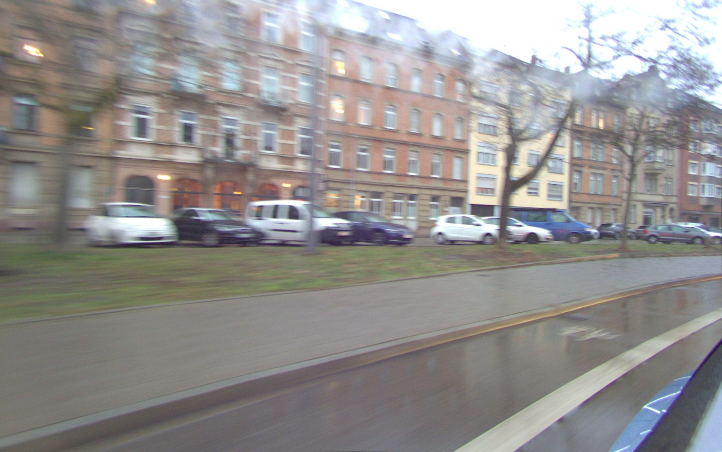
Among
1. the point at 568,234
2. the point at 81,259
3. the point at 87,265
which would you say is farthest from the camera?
the point at 568,234

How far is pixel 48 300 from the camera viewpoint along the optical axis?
5.40 metres

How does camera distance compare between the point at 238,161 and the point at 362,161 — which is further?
the point at 362,161

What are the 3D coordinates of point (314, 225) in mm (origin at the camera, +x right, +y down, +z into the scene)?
(-1506, 147, 13469)

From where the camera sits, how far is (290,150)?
86.9ft

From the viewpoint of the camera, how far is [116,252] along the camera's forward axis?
10082 mm

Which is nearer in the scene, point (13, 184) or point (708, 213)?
point (13, 184)

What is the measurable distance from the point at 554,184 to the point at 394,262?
34.2m

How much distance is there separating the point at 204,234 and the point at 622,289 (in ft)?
41.5

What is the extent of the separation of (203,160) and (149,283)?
1817 centimetres

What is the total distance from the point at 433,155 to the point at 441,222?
46.9ft

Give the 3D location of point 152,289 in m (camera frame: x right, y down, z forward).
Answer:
(-3.43, 1.10, 6.28)

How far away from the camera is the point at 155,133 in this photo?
75.2 feet

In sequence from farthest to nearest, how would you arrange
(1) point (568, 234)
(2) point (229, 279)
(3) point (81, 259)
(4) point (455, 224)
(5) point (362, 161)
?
(5) point (362, 161) → (1) point (568, 234) → (4) point (455, 224) → (3) point (81, 259) → (2) point (229, 279)

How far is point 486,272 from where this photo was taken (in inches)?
387

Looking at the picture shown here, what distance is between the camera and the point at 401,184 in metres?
30.4

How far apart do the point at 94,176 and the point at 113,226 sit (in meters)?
12.9

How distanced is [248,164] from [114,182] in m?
7.71

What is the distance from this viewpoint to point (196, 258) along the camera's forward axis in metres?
9.47

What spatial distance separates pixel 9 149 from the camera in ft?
65.6

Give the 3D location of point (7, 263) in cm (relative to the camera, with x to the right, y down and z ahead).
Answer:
(-724, 83, 775)

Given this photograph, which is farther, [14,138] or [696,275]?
[14,138]

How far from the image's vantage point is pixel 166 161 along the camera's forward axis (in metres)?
23.1
